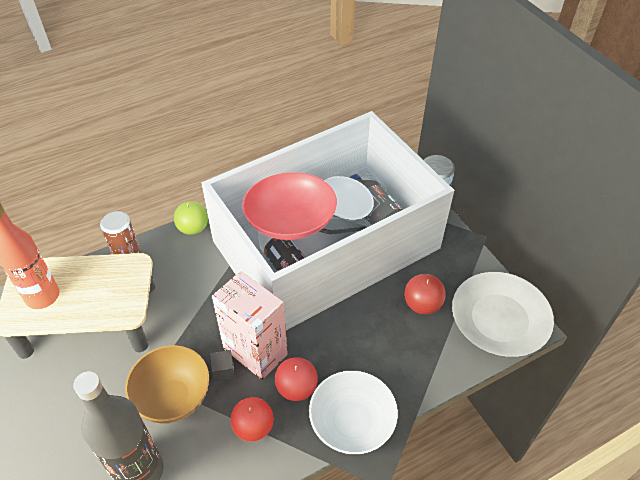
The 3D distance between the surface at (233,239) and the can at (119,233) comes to 8.1 inches.
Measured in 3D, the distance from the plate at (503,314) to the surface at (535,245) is 8.1 inches.
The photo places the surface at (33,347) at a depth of 45.2 inches.
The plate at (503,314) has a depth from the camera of 47.0 inches.
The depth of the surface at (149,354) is 42.8 inches.
